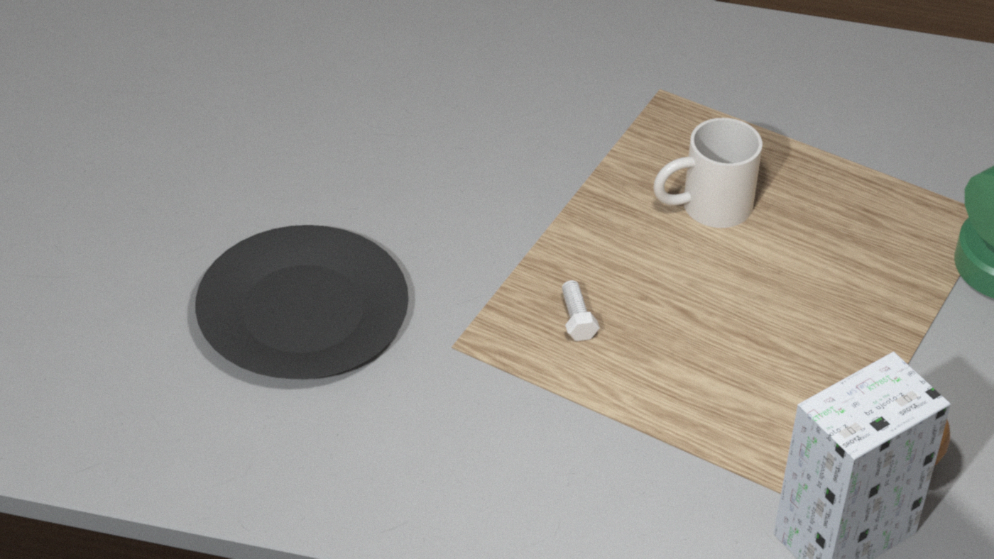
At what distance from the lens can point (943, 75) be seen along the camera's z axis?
6.691ft

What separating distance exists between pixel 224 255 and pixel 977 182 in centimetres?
67.4

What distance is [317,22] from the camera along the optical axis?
6.835 feet

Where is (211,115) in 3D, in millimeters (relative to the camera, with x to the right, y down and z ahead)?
(-280, -161, 1979)

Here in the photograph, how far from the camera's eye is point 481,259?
6.061 feet

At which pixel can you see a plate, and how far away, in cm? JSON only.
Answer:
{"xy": [302, 301], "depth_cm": 180.1}

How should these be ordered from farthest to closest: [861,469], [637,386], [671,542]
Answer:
[637,386] → [671,542] → [861,469]

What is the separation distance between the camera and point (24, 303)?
180.0 centimetres

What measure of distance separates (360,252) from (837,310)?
434 mm

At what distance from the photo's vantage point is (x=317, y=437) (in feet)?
5.570

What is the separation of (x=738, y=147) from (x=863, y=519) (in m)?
0.452

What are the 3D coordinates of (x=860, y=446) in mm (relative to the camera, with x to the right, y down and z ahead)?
(268, 124, 1490)

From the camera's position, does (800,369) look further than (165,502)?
Yes

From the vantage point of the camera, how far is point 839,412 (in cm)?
151.2

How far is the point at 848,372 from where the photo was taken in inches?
69.10

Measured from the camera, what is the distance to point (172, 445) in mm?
1689

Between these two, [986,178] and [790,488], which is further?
[986,178]

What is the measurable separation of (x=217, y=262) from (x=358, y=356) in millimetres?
172

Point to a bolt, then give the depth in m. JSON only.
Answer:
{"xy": [579, 313], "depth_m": 1.764}
